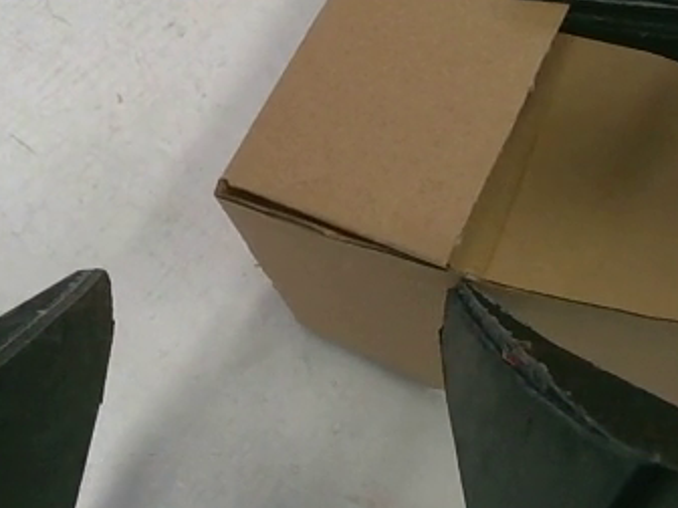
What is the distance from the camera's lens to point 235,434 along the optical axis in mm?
231

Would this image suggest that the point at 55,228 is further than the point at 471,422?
Yes

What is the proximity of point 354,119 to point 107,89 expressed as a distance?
0.467 ft

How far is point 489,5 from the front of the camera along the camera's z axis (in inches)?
6.20

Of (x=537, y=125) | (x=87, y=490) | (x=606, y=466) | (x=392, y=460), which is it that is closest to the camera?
(x=606, y=466)

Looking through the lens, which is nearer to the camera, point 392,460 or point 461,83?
point 461,83

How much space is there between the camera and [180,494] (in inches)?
8.70

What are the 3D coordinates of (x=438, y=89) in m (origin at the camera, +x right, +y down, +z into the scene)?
(0.019, -0.032, 0.153)

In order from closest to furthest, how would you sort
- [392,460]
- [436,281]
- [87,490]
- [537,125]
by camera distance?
[436,281] < [87,490] < [392,460] < [537,125]

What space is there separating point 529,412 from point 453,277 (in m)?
0.053

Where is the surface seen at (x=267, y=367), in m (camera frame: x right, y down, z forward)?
(-0.022, 0.034, 0.241)

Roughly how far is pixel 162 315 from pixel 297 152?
104 mm

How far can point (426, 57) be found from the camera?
0.512ft

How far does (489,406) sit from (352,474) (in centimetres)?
13.0

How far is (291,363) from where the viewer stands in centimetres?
24.4

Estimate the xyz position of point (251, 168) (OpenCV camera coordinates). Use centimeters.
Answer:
(-1.7, -1.7, 15.4)

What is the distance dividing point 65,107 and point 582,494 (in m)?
0.228

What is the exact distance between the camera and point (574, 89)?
29.0cm

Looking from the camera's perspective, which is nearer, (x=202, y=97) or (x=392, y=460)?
(x=392, y=460)

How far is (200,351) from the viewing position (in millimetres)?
238

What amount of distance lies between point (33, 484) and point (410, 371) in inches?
5.66

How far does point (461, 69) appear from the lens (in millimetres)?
154

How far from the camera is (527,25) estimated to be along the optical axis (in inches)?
6.09
